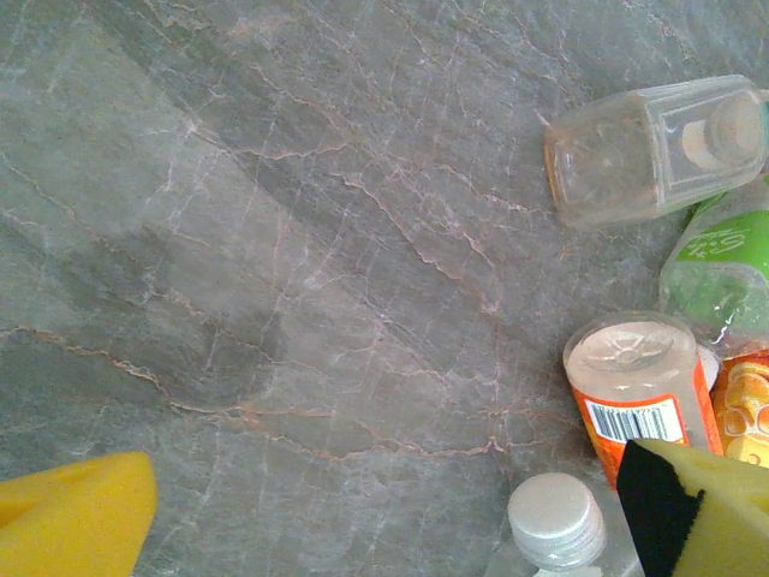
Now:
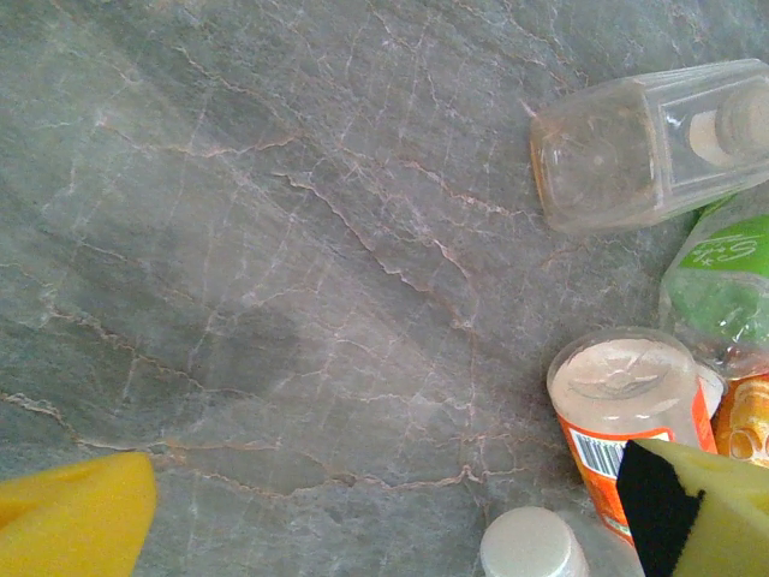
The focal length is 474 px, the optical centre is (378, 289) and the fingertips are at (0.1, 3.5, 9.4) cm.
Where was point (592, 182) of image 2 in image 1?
[600, 182]
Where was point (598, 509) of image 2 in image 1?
[610, 476]
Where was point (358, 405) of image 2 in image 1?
[401, 379]
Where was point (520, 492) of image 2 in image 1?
[539, 463]
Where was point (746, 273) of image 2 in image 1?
[737, 263]
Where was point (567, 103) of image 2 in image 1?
[578, 114]
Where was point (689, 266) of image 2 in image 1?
[685, 258]
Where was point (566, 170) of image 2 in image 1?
[577, 172]
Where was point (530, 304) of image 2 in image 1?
[546, 292]
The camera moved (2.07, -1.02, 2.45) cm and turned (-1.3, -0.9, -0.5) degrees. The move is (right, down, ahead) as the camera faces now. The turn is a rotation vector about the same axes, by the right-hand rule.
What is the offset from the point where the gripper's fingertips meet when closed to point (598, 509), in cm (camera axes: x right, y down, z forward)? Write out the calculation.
Match in image 1: (610, 476)
Lens distortion: small
Corrected for the turn = (610, 476) rotated by (1.3, 0.9, 0.5) degrees = (616, 467)
Shift in y = 467 - 509 = -42 px
Pixels from centre = 467 - 289 = 178 px
Depth = (focal length · move down - pixels from centre · move ahead) / shift = (474 · (-1.02) - 178 · 2.45) / (-42) = (-483.48 - 436.1) / (-42) = -919.58 / (-42) = 21.9 cm
Right of the camera ≈ 10.3 cm
Down from the camera ≈ 10.3 cm
Offset = (right, down, depth) - fingertips = (10.3, 10.3, 21.9) - (0.1, 3.5, 9.4) = (10.2, 6.8, 12.5) cm
Between the fingers? no
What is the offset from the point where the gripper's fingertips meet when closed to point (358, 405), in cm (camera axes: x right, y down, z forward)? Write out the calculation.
Match in image 1: (401, 379)
Lens distortion: small
Corrected for the turn = (401, 379) rotated by (1.3, 0.9, 0.5) degrees = (408, 368)
Shift in x = 408 - 358 = 50 px
Pixels from centre = 408 - 378 = 30 px
Depth = (focal length · move right - pixels from centre · move ahead) / shift = (474 · 2.07 - 30 · 2.45) / 50 = (981.18 - 73.5) / 50 = 907.68 / 50 = 18.2 cm
Right of the camera = (x - centre x) · depth / focal length = (358 - 378) · 18.2 / 474 = -0.8 cm
Down from the camera = (y - centre y) · depth / focal length = (405 - 289) · 18.2 / 474 = 4.5 cm
Offset = (right, down, depth) - fingertips = (-0.8, 4.5, 18.2) - (0.1, 3.5, 9.4) = (-0.9, 1.0, 8.8) cm
Between the fingers? no
